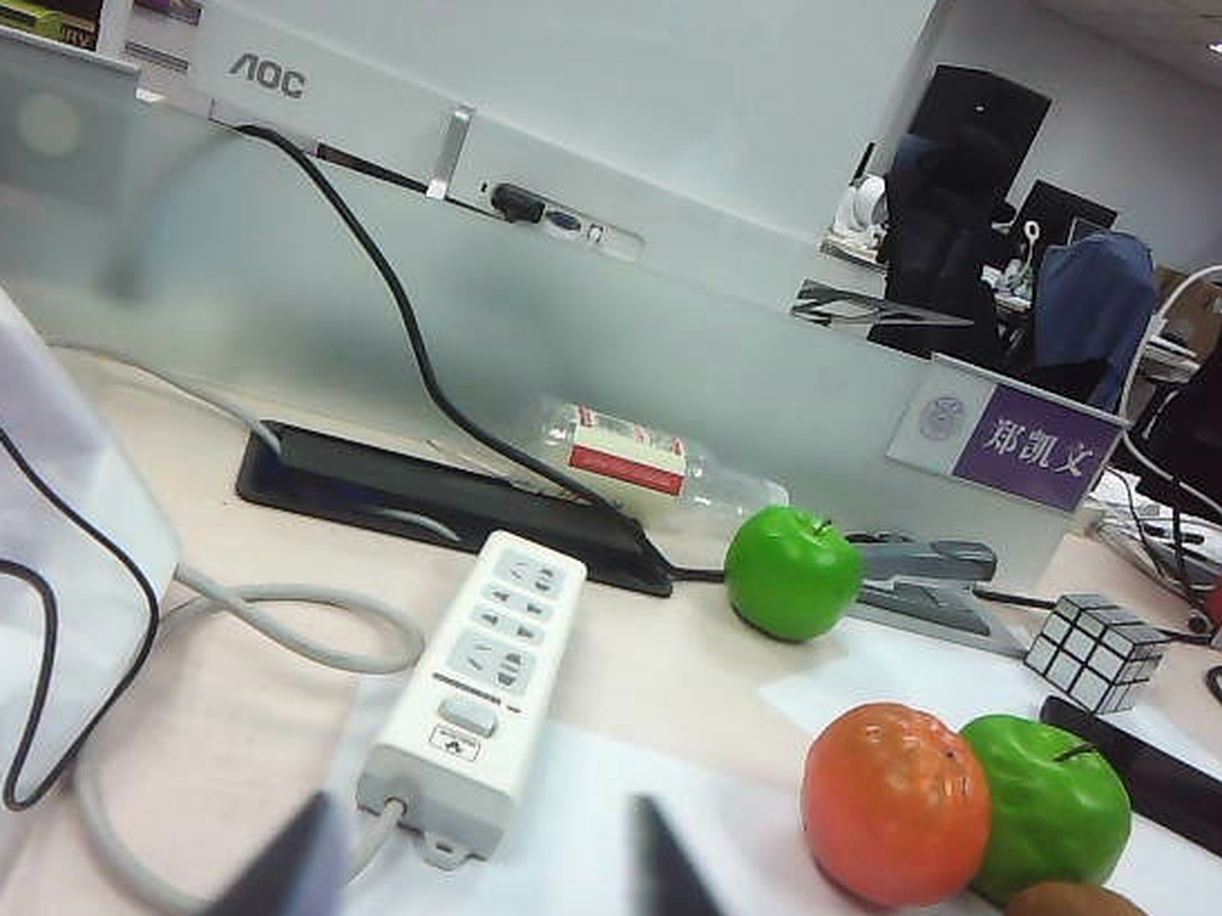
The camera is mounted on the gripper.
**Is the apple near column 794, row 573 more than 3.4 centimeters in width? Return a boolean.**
true

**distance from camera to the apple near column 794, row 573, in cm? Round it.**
approximately 59 centimeters

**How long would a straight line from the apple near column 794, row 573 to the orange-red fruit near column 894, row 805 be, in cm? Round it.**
approximately 20 centimeters

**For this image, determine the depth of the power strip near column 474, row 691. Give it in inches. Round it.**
approximately 16 inches

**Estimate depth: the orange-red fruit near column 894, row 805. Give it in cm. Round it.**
approximately 40 centimeters

